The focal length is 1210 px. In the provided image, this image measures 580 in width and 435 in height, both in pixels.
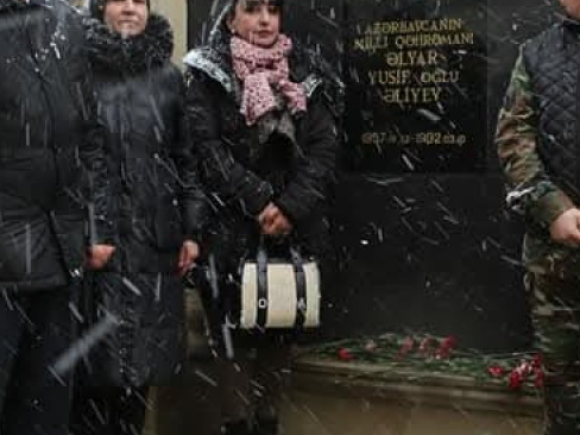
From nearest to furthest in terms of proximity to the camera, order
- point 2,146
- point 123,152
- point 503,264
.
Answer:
point 2,146, point 123,152, point 503,264

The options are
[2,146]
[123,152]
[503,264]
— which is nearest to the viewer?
[2,146]

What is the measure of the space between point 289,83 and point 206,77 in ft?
1.03

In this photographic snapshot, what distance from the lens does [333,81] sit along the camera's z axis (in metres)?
4.79

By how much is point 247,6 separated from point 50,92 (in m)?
1.17

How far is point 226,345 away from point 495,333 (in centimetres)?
112

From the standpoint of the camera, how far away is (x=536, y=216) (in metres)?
3.99

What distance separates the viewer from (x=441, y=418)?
4.77 meters

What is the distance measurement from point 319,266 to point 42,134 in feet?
4.70

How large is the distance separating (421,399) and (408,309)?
505 millimetres

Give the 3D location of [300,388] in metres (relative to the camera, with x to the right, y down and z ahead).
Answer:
(0.04, 0.71, 5.08)

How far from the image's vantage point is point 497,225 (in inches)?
194

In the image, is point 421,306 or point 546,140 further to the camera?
point 421,306

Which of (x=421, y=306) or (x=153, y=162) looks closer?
(x=153, y=162)

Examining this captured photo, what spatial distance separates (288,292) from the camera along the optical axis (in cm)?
450

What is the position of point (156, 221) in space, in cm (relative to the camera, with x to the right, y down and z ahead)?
(-47, 1, 429)

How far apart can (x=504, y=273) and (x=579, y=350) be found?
0.87m

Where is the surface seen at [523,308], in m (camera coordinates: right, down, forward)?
(0.94, 0.37, 4.89)

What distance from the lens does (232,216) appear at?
457cm

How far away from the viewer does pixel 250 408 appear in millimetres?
4861

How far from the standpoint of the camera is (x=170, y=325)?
4.35m

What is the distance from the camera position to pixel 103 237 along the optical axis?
409 centimetres
